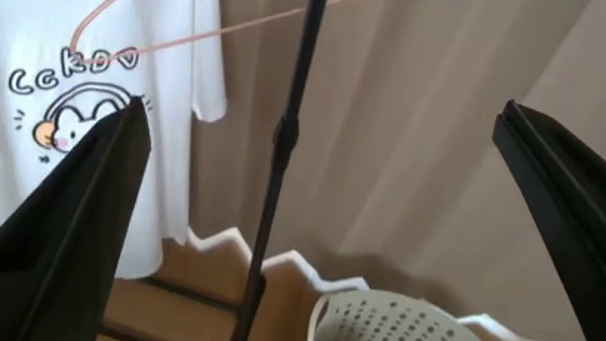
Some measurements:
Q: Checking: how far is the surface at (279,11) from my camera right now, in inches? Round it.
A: Roughly 33 inches.
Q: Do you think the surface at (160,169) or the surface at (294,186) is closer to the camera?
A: The surface at (160,169).
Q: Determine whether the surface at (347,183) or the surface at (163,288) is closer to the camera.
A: The surface at (347,183).
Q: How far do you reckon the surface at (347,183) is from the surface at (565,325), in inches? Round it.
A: Roughly 30 inches.
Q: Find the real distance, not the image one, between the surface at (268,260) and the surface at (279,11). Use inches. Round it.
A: Roughly 32 inches.
